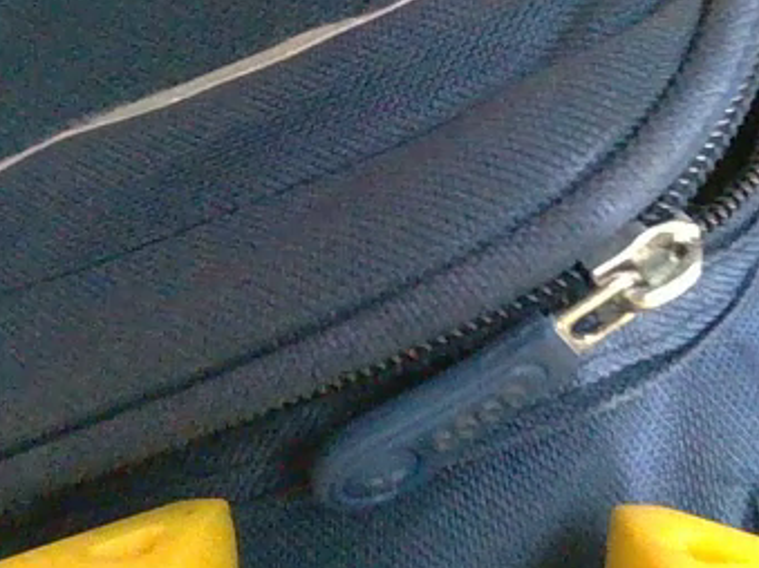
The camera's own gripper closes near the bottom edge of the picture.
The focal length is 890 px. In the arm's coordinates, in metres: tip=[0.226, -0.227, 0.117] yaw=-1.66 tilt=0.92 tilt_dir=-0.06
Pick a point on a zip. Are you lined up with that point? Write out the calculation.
Zip: at (397, 446)
Spot straight below the gripper: (418, 550)
Offset right in the image ≈ -0.002 m
Offset up in the image ≈ 0.009 m
Image right, in the arm's axes = (cos(yaw), sin(yaw)) = (cos(-1.66), sin(-1.66)) = (-0.089, -0.996)
Image up, in the arm's axes = (-sin(yaw), cos(yaw)) = (0.996, -0.089)
Move = offset right × image right + offset up × image up = -0.002 × (-0.089, -0.996) + 0.009 × (0.996, -0.089) = (0.009, 0.001) m
Goal = tip + move = (0.226, -0.227) + (0.009, 0.001) = (0.235, -0.226) m
Length of the move = √(0.009² + 0.001²) = 0.009 m
Lined up (within 0.02 m)? 0.009 < 0.02, so yes
